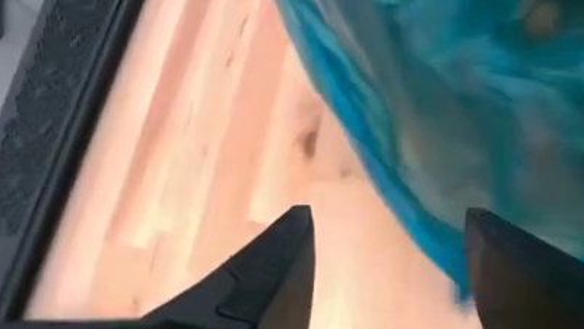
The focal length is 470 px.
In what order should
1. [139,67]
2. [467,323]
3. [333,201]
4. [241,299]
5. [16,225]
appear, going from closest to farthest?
[241,299], [467,323], [333,201], [139,67], [16,225]

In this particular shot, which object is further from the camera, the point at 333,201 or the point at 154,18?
the point at 154,18

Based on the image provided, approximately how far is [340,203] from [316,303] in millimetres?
77

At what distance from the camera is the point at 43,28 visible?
3.006 feet

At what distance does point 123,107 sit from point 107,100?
0.077ft

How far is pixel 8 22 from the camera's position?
2087 millimetres

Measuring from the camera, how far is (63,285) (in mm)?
435

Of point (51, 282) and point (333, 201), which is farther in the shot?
point (51, 282)

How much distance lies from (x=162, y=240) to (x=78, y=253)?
0.083m

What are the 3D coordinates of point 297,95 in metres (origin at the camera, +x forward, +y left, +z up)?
(0.421, -0.006, 0.061)

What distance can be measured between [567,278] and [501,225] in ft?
0.077

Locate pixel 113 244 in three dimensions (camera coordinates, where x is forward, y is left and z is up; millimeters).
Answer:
(432, 152, -69)

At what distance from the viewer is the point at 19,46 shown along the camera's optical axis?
6.550 feet

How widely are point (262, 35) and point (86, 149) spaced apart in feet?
0.661

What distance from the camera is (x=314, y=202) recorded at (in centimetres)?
37.9

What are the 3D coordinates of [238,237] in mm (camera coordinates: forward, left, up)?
(392, 41, -59)

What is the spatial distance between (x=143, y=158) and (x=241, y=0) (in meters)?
0.184

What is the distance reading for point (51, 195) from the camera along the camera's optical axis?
458mm

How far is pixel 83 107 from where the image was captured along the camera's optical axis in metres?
0.487

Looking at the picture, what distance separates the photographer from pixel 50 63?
2.851 feet

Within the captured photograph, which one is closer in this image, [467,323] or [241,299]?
[241,299]

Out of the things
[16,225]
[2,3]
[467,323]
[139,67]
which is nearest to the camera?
[467,323]

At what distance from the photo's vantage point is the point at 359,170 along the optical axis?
14.73 inches
